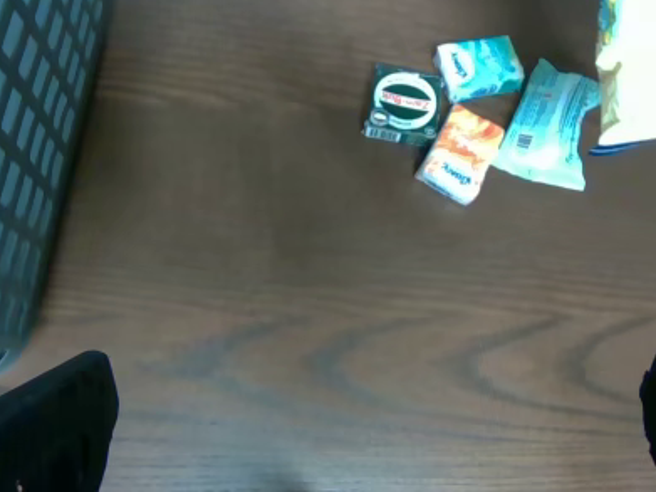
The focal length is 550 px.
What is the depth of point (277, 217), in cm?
45.3
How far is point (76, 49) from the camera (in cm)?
39.5
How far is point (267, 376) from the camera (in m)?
0.411
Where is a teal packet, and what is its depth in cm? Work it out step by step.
Location: (480, 66)
Edge pixels: (442, 75), (518, 61)
Span in the image = √((518 − 442)² + (75 − 61)²) = 77 px
Actual span ≈ 7.3 cm
Depth = focal length × actual span / span in the image = 550 × 7.3 / 77 = 52.1 cm
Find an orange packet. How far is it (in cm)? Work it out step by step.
Location: (462, 155)
Edge pixels: (436, 141), (488, 169)
Span in the image = √((488 − 436)² + (169 − 141)²) = 59 px
Actual span ≈ 5.0 cm
Depth = focal length × actual span / span in the image = 550 × 5.0 / 59 = 46.6 cm
